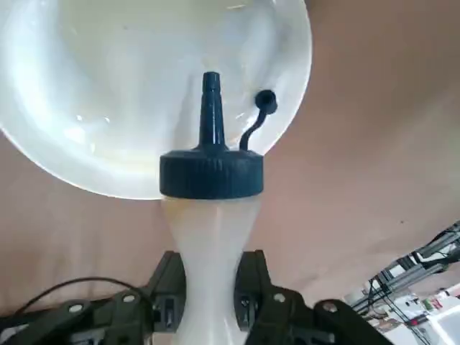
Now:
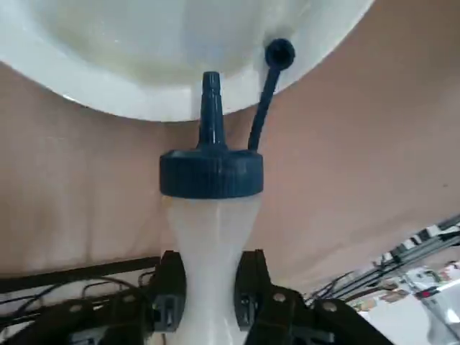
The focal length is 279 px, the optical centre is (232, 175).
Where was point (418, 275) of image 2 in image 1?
[406, 303]
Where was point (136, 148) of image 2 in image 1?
[134, 211]
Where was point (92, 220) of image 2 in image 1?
[97, 263]
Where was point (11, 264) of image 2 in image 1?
[27, 300]
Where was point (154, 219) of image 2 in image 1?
[147, 260]
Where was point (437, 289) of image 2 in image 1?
[426, 317]
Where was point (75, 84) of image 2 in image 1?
[97, 181]
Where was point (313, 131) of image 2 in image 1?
[271, 191]
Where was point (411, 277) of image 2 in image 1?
[399, 305]
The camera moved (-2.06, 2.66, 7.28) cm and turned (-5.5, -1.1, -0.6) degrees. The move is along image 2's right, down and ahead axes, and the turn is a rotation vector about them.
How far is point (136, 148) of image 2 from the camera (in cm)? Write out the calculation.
In image 1: (134, 211)
Lens distortion: small
With the camera's turn undone = (134, 211) rotated by (5.5, 1.1, 0.6) degrees = (140, 183)
Disparity in y = 183 − 148 = 35 px
Pixels from centre = 183 − 175 = 8 px
Depth = (focal length × move down − pixels from centre × move ahead) / disparity = (279 × 2.66 − 8 × 7.28) / 35 = (742.14 − 58.24) / 35 = 683.9 / 35 = 19.5 cm
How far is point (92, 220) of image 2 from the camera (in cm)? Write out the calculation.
In image 1: (97, 263)
Lens distortion: small
With the camera's turn undone = (97, 263) rotated by (5.5, 1.1, 0.6) degrees = (106, 232)
Disparity in x = 106 − 92 = 14 px
Pixels from centre = 106 − 232 = -126 px
Depth = (focal length × move right − pixels from centre × move ahead) / disparity = (279 × (-2.06) − (-126) × 7.28) / 14 = (-574.74 − (-917.28)) / 14 = 342.54 / 14 = 24.5 cm
